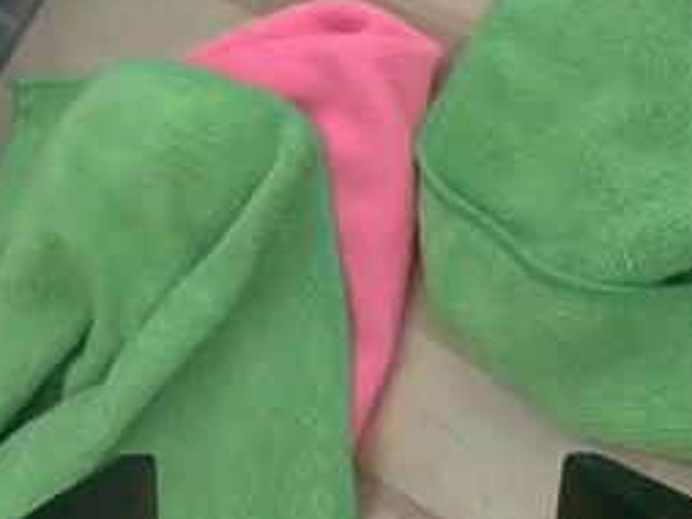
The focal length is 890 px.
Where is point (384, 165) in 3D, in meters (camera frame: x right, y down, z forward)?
(0.012, -0.030, 0.295)

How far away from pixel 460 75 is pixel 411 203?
0.049m

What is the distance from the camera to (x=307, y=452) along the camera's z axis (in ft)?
0.924

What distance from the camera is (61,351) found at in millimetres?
314

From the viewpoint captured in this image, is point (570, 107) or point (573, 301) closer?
point (573, 301)

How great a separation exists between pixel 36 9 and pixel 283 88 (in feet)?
0.573

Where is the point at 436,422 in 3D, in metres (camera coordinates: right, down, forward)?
(0.028, 0.052, 0.281)

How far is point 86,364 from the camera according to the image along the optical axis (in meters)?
0.308

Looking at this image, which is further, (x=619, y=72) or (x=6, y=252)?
(x=6, y=252)

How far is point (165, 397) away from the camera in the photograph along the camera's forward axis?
0.973ft

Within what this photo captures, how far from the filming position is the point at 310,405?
28.5cm

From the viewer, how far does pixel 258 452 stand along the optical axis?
286 millimetres

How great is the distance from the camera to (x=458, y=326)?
28.1 centimetres

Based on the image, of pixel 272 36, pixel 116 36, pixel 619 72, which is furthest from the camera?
pixel 116 36

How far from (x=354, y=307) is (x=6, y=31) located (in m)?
0.224

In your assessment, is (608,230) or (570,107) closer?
(608,230)

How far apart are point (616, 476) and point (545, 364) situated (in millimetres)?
167

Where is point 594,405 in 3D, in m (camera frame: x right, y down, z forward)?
(0.071, 0.042, 0.256)

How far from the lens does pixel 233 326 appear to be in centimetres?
29.2

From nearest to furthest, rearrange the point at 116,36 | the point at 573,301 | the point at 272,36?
the point at 573,301 < the point at 272,36 < the point at 116,36

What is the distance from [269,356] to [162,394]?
40 millimetres

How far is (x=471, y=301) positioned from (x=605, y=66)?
8.5 cm

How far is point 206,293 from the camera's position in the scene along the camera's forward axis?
0.287 metres
